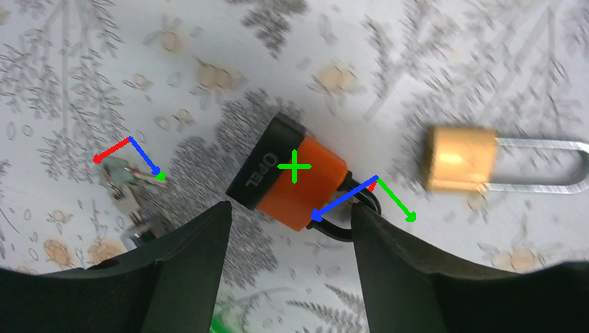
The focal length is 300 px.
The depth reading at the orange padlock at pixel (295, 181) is 0.133 m.
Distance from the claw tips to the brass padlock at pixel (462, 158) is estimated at 0.080 m.
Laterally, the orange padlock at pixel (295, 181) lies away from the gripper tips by 0.002 m to the right.
